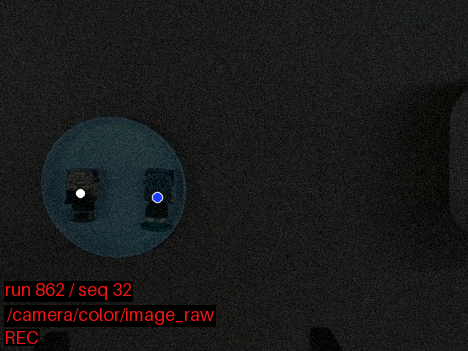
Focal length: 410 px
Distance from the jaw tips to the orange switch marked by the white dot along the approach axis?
34.1cm.
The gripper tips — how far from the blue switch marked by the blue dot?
It's 35.3cm.
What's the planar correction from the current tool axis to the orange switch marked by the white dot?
Jog 16.1cm to the left and 2.0cm up.
